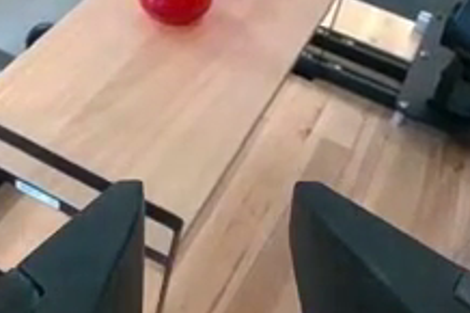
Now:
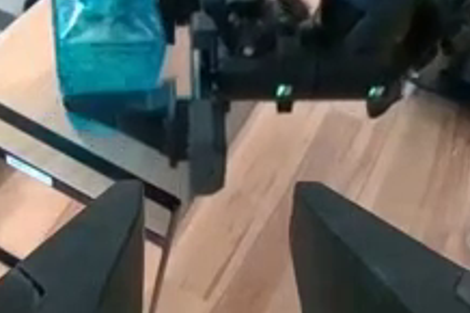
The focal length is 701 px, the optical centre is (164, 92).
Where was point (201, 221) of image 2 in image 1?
[201, 245]
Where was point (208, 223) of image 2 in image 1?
[207, 247]
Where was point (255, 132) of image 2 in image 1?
[251, 161]
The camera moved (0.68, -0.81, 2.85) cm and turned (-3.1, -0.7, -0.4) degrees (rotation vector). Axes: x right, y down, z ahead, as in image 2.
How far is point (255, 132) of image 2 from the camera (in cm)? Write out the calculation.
In image 1: (251, 161)
Lens distortion: small
With the camera's turn undone = (251, 161) rotated by (3.1, 0.7, 0.4) degrees = (259, 124)
Shift in y = 124 - 132 = -8 px, too small to triangulate
Depth: about 70.0 cm
